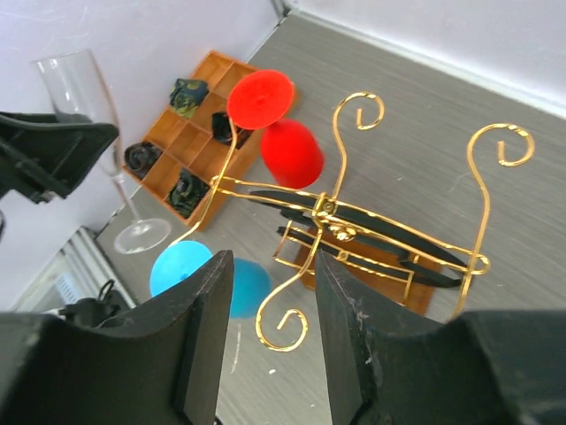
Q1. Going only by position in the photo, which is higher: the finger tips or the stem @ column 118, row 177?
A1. the stem @ column 118, row 177

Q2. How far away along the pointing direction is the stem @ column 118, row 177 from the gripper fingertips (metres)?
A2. 0.201 m

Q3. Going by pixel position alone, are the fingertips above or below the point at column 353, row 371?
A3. above

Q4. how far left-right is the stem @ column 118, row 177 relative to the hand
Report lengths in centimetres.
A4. left: 17.7 cm

